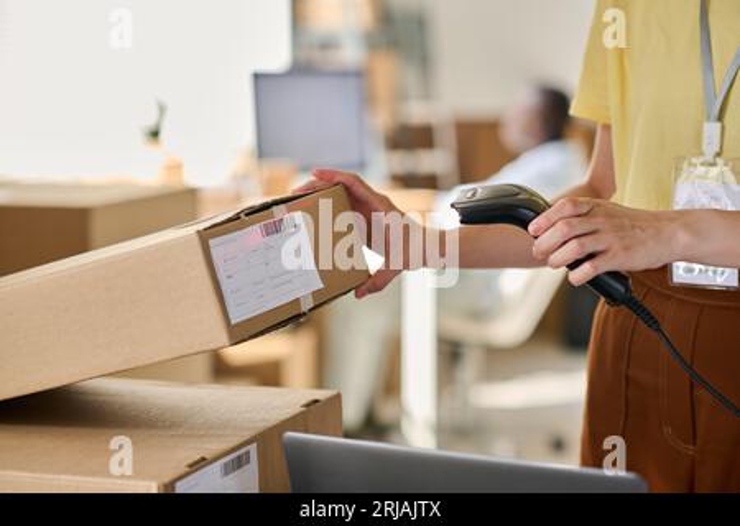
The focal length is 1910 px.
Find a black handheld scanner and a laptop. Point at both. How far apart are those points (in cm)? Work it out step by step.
Black handheld scanner: at (522, 217), depth ≈ 182.9 cm
Laptop: at (431, 472), depth ≈ 156.9 cm
Offset across the image ≈ 23.5 cm
Depth offset = 182.9 - 156.9 = 26.0 cm
Straight-line distance = sqrt(offset across the image^2 + depth offset^2) = sqrt(23.5^2 + 26.0^2) = 35.0 cm
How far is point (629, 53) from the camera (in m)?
2.21
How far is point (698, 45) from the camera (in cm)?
214.0
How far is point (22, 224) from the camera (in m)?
2.60
